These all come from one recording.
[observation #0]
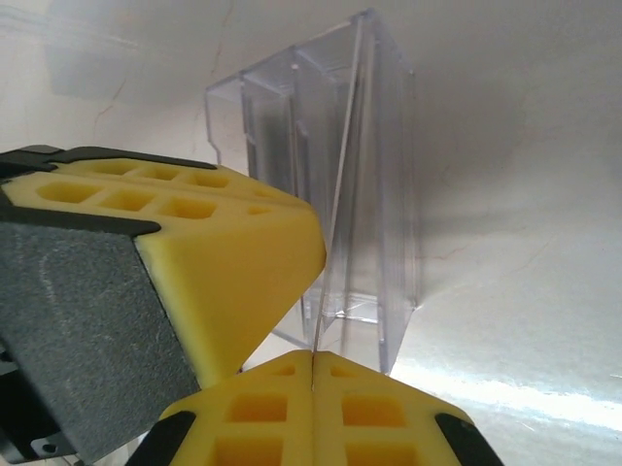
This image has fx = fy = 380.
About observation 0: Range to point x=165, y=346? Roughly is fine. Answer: 7 cm
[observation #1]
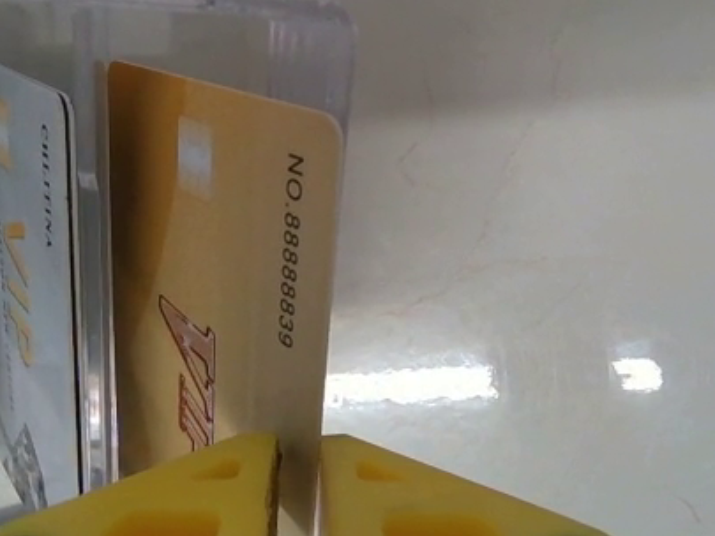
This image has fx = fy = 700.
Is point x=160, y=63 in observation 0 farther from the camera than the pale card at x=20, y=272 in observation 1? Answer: yes
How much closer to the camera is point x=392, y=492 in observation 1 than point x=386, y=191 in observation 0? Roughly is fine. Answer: 8 cm
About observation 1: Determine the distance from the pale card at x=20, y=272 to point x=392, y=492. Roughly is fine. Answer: 8 cm
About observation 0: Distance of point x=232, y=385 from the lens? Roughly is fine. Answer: 7 cm
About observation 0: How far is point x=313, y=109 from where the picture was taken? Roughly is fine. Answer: 18 cm
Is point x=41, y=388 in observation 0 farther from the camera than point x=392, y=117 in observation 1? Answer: no
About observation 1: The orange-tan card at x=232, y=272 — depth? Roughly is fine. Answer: 9 cm
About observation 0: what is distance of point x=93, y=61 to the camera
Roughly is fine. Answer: 34 cm
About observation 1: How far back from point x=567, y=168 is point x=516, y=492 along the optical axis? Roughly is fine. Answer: 3 cm
